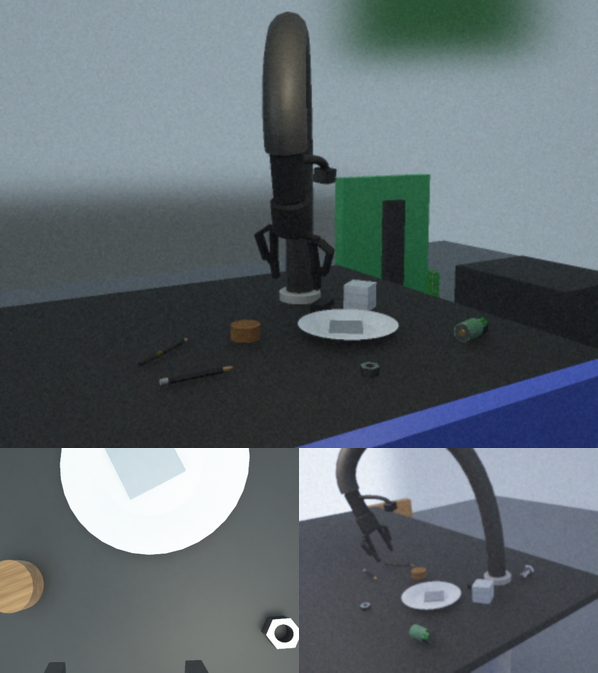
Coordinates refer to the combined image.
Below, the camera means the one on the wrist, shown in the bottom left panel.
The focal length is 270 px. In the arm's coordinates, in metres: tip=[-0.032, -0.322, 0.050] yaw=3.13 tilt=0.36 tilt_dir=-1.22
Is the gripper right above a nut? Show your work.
Nut: pixel (289, 636)
Spot straight below the gripper: (139, 623)
Gap right in the picture: about 0.137 m
Gap up in the picture: about -0.008 m
Picture right, in the arm's axes = (cos(yaw), sin(yaw)) = (cos(3.13), sin(3.13)) = (-1.000, 0.012)
Picture up, in the arm's axes = (-sin(yaw), cos(yaw)) = (-0.012, -1.000)
Move = gap right * picture right + gap up * picture up = 0.137 * (-1.000, 0.012) + (-0.008) * (-0.012, -1.000) = (-0.137, 0.010) m
Target = tip + move = (-0.032, -0.322) + (-0.137, 0.010) = (-0.169, -0.312) m
Length of the move = sqrt((-0.137)^2 + 0.010^2) = 0.137 m
Lined up (within 0.02 m)? 0.137 >= 0.02, so no
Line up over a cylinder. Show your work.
Cylinder: pixel (13, 586)
Spot straight below the gripper: (139, 623)
Gap right in the picture: about -0.122 m
Gap up in the picture: about 0.040 m
Picture right, in the arm's axes = (cos(yaw), sin(yaw)) = (cos(3.13), sin(3.13)) = (-1.000, 0.012)
Picture up, in the arm's axes = (-sin(yaw), cos(yaw)) = (-0.012, -1.000)
Move = gap right * picture right + gap up * picture up = -0.122 * (-1.000, 0.012) + 0.040 * (-0.012, -1.000) = (0.122, -0.041) m
Target = tip + move = (-0.032, -0.322) + (0.122, -0.041) = (0.090, -0.363) m
Length of the move = sqrt(0.122^2 + (-0.041)^2) = 0.129 m
Lined up before moving (within 0.02 m)? 0.129 >= 0.02, so no
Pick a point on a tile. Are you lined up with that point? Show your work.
Tile: pixel (144, 461)
Spot straight below the gripper: (139, 623)
Gap right in the picture: about 0.008 m
Gap up in the picture: about 0.161 m
Picture right, in the arm's axes = (cos(yaw), sin(yaw)) = (cos(3.13), sin(3.13)) = (-1.000, 0.012)
Picture up, in the arm's axes = (-sin(yaw), cos(yaw)) = (-0.012, -1.000)
Move = gap right * picture right + gap up * picture up = 0.008 * (-1.000, 0.012) + 0.161 * (-0.012, -1.000) = (-0.010, -0.161) m
Target = tip + move = (-0.032, -0.322) + (-0.010, -0.161) = (-0.042, -0.483) m
Length of the move = sqrt((-0.010)^2 + (-0.161)^2) = 0.161 m
Lined up (within 0.02 m)? 0.161 >= 0.02, so no
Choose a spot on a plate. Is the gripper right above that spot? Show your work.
Plate: pixel (162, 506)
Spot straight below the gripper: (139, 623)
Gap right in the picture: about 0.026 m
Gap up in the picture: about 0.116 m
Picture right, in the arm's axes = (cos(yaw), sin(yaw)) = (cos(3.13), sin(3.13)) = (-1.000, 0.012)
Picture up, in the arm's axes = (-sin(yaw), cos(yaw)) = (-0.012, -1.000)
Move = gap right * picture right + gap up * picture up = 0.026 * (-1.000, 0.012) + 0.116 * (-0.012, -1.000) = (-0.027, -0.116) m
Target = tip + move = (-0.032, -0.322) + (-0.027, -0.116) = (-0.059, -0.438) m
Length of the move = sqrt((-0.027)^2 + (-0.116)^2) = 0.119 m
Lined up (within 0.02 m)? 0.119 >= 0.02, so no
